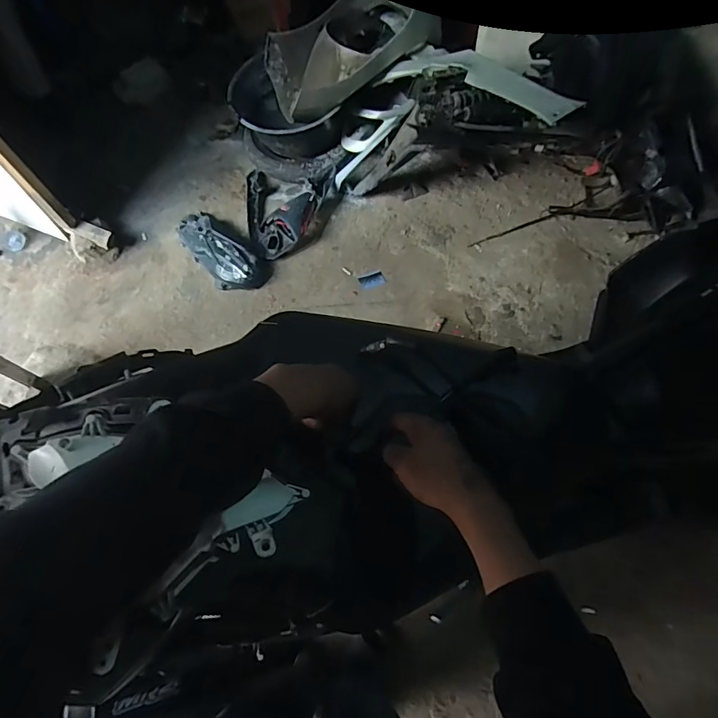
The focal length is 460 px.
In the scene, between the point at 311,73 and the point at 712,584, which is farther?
the point at 311,73

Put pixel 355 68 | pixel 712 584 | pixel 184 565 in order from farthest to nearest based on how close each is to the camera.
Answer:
pixel 355 68
pixel 712 584
pixel 184 565

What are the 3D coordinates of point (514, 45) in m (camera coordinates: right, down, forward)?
(0.465, -0.935, 1.376)

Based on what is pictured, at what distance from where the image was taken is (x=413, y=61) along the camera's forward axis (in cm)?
150.8

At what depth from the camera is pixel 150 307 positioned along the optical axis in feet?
5.319

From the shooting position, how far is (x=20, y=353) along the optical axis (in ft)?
5.227

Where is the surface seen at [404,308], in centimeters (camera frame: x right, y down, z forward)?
(15.3, -17.1, 156.0)

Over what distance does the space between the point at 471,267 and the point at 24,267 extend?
1647 millimetres

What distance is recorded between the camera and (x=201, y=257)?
164.1cm

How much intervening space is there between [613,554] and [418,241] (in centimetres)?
113.8

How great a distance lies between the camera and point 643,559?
1.228 m

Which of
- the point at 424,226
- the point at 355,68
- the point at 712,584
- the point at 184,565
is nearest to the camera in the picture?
the point at 184,565

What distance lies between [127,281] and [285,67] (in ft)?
3.199

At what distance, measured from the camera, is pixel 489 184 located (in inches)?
67.28

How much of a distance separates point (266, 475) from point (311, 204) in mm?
1415

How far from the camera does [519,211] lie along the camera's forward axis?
164.4cm

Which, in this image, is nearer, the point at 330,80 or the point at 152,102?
the point at 330,80

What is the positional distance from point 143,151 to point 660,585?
2318mm

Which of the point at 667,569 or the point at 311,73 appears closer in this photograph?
the point at 667,569

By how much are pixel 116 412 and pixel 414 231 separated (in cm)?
141.7

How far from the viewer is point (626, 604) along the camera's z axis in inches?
48.01

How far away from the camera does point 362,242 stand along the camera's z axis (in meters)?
1.665

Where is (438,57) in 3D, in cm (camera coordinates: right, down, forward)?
(24.5, -93.4, 142.7)
